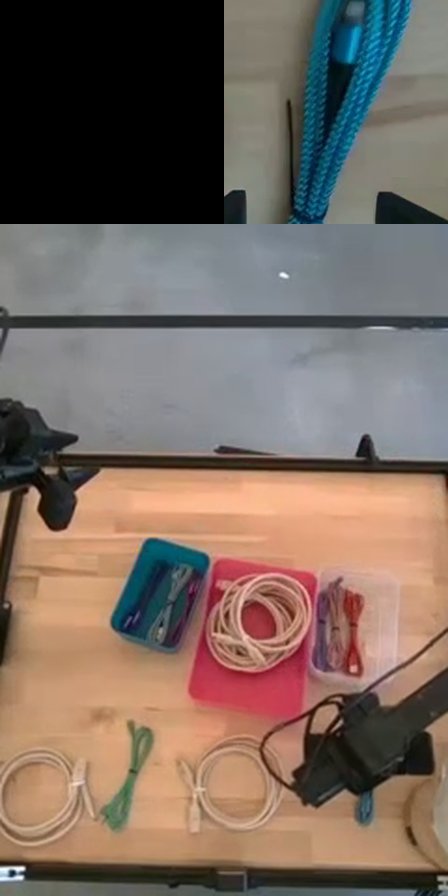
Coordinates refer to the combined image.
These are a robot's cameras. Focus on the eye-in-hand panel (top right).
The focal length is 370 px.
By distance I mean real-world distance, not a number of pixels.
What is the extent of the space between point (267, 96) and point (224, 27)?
25 mm

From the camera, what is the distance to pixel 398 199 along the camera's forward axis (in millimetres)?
101

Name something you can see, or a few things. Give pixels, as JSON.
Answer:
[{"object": "blue braided cable", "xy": [333, 101]}]

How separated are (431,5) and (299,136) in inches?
2.44

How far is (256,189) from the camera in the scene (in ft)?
0.410

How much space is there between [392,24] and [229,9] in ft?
0.161

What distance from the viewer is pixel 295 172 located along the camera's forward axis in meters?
0.127

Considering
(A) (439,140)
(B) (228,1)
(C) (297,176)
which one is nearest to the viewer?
(B) (228,1)

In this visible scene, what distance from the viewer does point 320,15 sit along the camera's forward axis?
11.5 cm

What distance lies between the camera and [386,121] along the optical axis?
0.450ft

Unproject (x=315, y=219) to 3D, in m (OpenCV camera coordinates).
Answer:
(-0.007, 0.038, 0.127)

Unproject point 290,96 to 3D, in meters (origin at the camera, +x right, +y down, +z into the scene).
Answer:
(-0.015, -0.005, 0.121)

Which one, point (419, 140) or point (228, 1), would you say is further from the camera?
point (419, 140)

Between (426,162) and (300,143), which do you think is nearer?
(300,143)

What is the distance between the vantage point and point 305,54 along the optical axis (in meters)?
0.119

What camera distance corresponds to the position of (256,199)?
0.126 meters

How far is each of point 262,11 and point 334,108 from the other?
0.037 metres

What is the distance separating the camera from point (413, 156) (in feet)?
0.479
